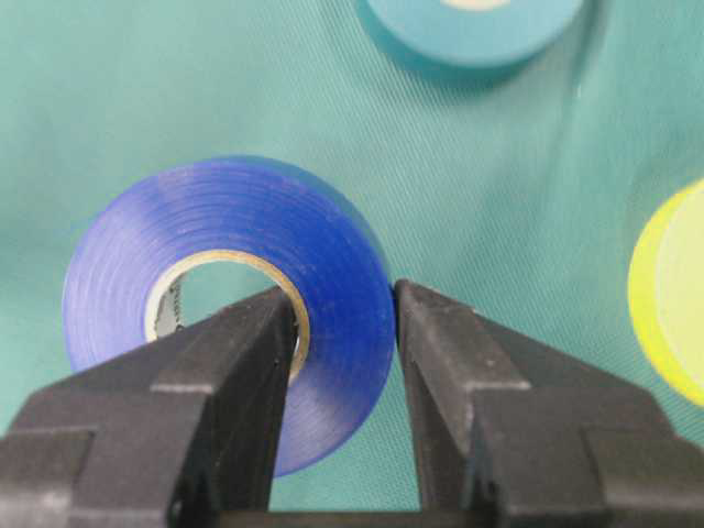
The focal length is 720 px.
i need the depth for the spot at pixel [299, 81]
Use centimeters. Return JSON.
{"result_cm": 21.8}
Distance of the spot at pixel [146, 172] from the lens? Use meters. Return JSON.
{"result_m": 0.214}
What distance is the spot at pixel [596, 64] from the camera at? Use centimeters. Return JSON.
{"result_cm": 22.0}
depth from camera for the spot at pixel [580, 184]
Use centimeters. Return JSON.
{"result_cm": 21.7}
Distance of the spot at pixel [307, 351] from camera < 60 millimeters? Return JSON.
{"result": false}
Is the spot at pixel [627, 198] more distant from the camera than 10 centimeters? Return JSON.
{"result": true}
